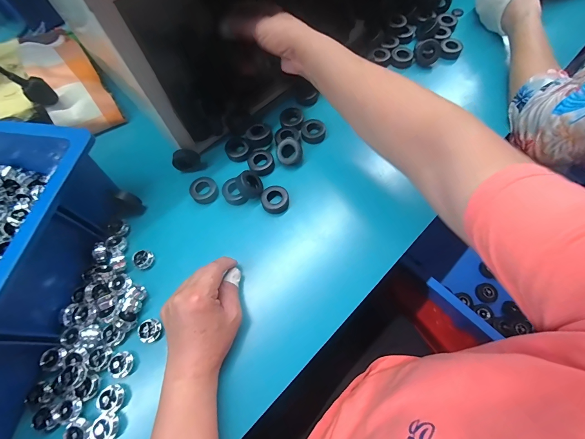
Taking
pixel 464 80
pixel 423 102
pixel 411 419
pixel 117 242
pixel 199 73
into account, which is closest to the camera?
pixel 411 419

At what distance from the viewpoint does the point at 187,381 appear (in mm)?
274

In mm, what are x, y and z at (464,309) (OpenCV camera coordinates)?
(298, 156, 493)

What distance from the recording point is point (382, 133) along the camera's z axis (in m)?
0.31

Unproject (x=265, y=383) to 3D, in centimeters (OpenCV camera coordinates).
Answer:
(-2.9, 17.9, 31.0)

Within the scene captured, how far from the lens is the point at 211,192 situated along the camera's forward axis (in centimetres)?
40.2

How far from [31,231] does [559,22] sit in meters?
0.97

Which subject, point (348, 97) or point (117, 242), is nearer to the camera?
point (348, 97)

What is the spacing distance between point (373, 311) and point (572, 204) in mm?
386

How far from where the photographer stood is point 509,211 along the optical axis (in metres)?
0.21

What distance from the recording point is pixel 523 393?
18.4cm

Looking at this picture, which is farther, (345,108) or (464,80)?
(464,80)

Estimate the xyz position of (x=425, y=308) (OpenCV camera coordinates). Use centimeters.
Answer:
(27.7, 18.6, 59.4)

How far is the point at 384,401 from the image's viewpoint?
0.985ft

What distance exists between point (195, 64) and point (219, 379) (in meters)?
0.42

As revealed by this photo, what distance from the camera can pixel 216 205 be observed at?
40.0 cm

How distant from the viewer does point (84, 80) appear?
0.46 m

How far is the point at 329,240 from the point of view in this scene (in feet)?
1.19

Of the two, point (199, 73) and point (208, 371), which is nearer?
point (208, 371)

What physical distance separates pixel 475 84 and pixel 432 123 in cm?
33.6

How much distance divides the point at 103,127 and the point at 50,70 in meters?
0.12

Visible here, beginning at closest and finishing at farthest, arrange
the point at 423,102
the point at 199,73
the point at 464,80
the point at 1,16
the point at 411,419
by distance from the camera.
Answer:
the point at 411,419 < the point at 423,102 < the point at 199,73 < the point at 464,80 < the point at 1,16

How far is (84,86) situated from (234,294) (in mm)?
416
